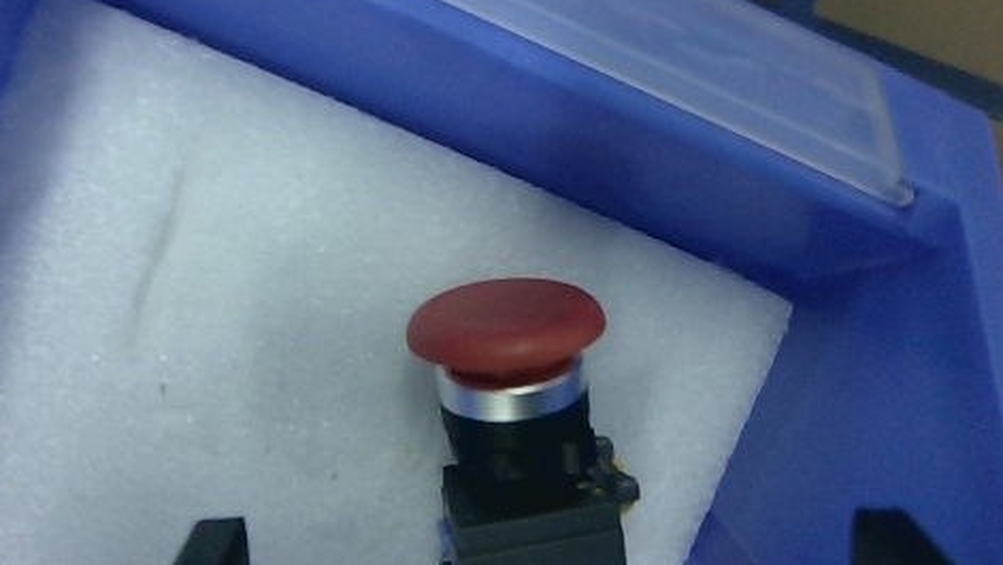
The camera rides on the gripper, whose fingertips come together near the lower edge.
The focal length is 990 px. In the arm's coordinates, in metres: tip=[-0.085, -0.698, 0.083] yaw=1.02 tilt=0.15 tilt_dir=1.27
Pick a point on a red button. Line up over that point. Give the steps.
Red button: pixel (510, 331)
Where the gripper would land: (514, 482)
Gap right in the picture ~ -0.001 m
Gap up in the picture ~ 0.029 m
Picture right, in the arm's axes = (cos(yaw), sin(yaw)) = (cos(1.02), sin(1.02)) = (0.523, 0.852)
Picture up, in the arm's axes = (-sin(yaw), cos(yaw)) = (-0.852, 0.523)
Move = gap right * picture right + gap up * picture up = -0.001 * (0.523, 0.852) + 0.029 * (-0.852, 0.523) = (-0.025, 0.014) m
New position = tip + move = (-0.085, -0.698) + (-0.025, 0.014) = (-0.110, -0.684) m
Distance to move = sqrt((-0.025)**2 + 0.014**2) = 0.029 m
Lined up before the move (within 0.02 m)? 0.029 >= 0.02, so no
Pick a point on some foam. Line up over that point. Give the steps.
Foam: pixel (192, 254)
Where the gripper would land: (514, 482)
Gap right in the picture ~ -0.061 m
Gap up in the picture ~ 0.041 m
Picture right, in the arm's axes = (cos(yaw), sin(yaw)) = (cos(1.02), sin(1.02)) = (0.523, 0.852)
Picture up, in the arm's axes = (-sin(yaw), cos(yaw)) = (-0.852, 0.523)
Move = gap right * picture right + gap up * picture up = -0.061 * (0.523, 0.852) + 0.041 * (-0.852, 0.523) = (-0.067, -0.031) m
New position = tip + move = (-0.085, -0.698) + (-0.067, -0.031) = (-0.152, -0.729) m
Distance to move = sqrt((-0.067)**2 + (-0.031)**2) = 0.074 m
Lined up before the move (within 0.02 m)? 0.074 >= 0.02, so no
